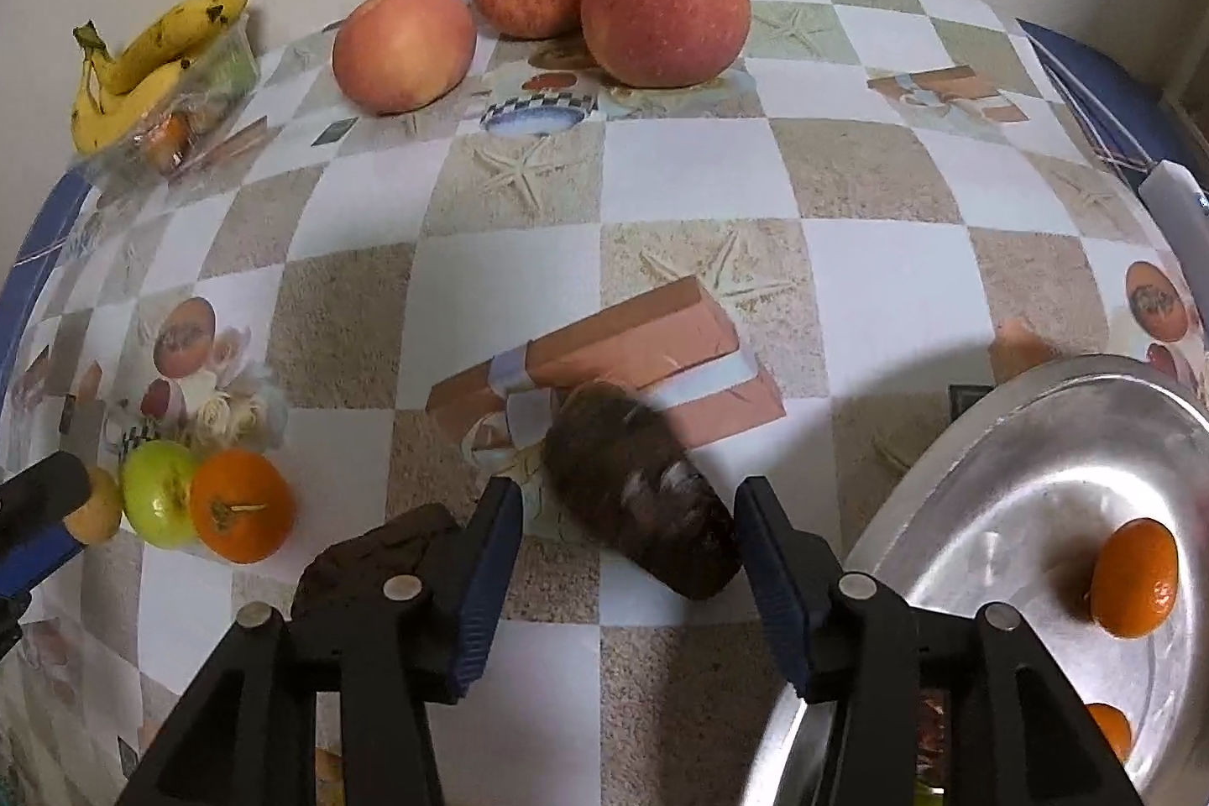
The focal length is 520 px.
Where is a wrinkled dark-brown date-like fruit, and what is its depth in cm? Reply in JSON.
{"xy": [614, 461], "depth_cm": 10.2}
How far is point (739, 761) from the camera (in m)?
0.102
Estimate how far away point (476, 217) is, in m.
0.173
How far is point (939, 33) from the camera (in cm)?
22.0
